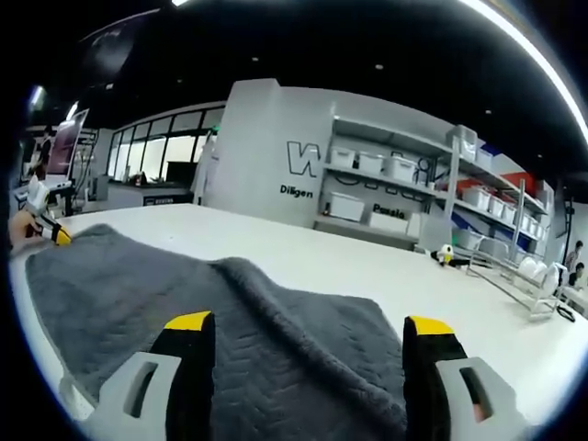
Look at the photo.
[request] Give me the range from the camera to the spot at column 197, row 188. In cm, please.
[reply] 231.2
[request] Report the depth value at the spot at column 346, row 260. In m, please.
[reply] 0.566
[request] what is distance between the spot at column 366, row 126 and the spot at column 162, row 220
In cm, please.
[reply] 209.0
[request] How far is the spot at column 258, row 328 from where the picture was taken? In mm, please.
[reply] 206
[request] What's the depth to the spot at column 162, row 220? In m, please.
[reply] 0.575
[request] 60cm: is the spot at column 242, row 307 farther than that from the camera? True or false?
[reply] False.
